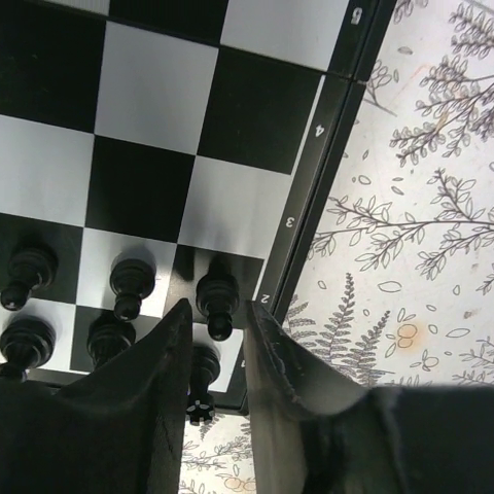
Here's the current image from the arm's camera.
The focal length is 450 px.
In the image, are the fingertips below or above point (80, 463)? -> Above.
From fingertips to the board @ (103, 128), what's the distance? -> 6.7 centimetres.
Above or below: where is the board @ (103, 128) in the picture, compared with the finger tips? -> Above.
